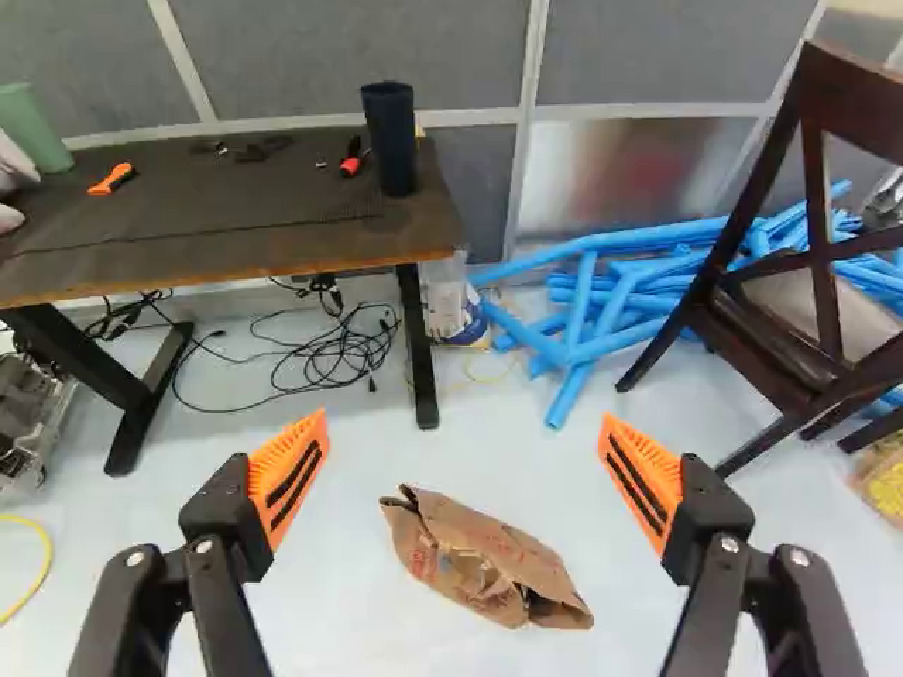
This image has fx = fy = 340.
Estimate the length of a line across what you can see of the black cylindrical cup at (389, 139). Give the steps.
Actual size ~ 7.1 cm
Endpoints: (371, 140), (413, 138)
Size in pixels = sqrt((413 - 371)**2 + (140 - 138)**2) = 42 px
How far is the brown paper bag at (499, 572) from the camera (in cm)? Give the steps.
Actual size ~ 37.3 cm
Endpoints: (384, 514), (593, 619)
Size in pixels = sqrt((593 - 384)**2 + (619 - 514)**2) = 234 px
Distance = focal length * actual size / size in pixels = 340 * 37.3 / 234 = 54.2 cm
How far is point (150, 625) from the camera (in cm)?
9.5
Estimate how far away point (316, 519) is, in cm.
87.4
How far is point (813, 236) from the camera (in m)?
0.541
